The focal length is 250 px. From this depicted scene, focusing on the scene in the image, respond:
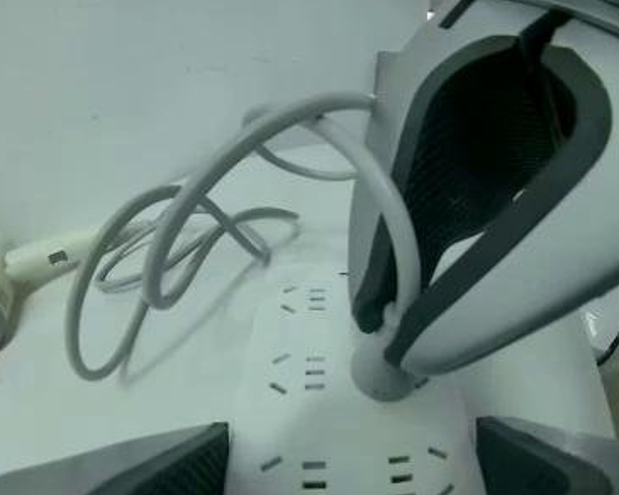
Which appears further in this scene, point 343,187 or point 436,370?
point 343,187

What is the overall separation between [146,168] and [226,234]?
22.3cm

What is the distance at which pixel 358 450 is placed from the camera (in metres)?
0.07

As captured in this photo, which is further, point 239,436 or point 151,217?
point 151,217

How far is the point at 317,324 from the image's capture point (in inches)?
4.40

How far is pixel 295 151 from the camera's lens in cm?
51.3

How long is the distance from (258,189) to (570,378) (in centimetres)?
36.5

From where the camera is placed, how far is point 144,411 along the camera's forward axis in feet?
0.36

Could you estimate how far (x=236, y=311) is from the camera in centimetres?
16.4

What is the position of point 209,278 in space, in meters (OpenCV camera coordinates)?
(-0.076, 0.022, 0.194)

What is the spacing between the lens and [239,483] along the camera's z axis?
0.211ft

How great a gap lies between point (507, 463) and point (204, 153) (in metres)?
0.52

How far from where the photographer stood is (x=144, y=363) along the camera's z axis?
0.439 ft

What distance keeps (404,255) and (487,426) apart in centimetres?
7.0

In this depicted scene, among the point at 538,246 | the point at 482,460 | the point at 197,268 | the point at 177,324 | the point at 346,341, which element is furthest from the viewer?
the point at 197,268

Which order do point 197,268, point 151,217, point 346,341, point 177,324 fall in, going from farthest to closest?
point 151,217 > point 197,268 > point 177,324 > point 346,341

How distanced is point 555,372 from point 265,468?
0.16 m

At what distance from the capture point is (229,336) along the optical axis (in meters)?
0.15

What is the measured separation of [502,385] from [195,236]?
27.2cm

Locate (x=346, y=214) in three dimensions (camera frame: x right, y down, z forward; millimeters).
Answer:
(38, -35, 271)

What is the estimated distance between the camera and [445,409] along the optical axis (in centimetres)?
7.6

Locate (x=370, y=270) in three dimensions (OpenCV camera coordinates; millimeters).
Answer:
(17, 6, 70)

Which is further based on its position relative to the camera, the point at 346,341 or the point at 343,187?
the point at 343,187
